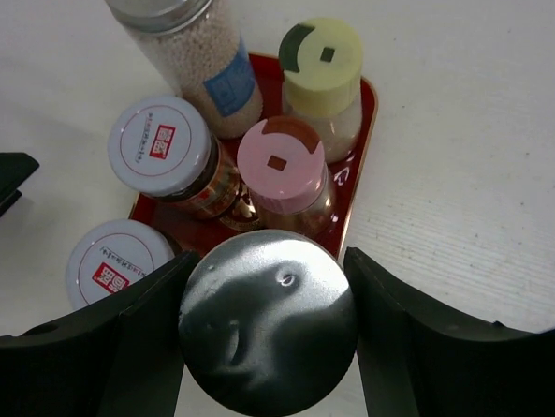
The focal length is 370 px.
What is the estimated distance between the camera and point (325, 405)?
10.46 inches

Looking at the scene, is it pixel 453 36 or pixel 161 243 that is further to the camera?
pixel 453 36

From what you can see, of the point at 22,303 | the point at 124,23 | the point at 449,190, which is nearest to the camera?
the point at 124,23

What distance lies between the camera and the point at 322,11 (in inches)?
13.19

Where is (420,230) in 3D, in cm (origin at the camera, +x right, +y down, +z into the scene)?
(11.1, 1.8, 28.3)

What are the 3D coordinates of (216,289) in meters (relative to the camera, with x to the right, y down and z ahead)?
(-0.018, 0.024, 0.110)

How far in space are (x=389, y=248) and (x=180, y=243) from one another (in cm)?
16.8

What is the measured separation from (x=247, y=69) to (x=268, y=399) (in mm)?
215

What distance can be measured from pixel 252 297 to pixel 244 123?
21.2 centimetres

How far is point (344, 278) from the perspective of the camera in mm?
112

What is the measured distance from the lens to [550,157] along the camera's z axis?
0.283m

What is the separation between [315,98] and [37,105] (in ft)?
0.952

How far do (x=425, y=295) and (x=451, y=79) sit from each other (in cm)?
27.4

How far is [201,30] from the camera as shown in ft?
0.630

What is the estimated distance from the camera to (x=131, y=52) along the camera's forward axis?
351mm

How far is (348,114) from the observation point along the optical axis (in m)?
0.239

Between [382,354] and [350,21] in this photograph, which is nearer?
[382,354]

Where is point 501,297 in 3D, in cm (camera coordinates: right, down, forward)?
(16.5, 6.6, 26.6)

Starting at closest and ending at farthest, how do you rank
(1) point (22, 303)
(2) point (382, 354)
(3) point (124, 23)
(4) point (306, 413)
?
(2) point (382, 354), (3) point (124, 23), (4) point (306, 413), (1) point (22, 303)

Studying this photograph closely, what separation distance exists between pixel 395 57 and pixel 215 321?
292 millimetres

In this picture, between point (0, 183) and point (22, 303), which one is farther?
point (22, 303)

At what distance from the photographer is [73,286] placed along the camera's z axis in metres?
0.205

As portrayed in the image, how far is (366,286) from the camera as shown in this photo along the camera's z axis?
112 millimetres
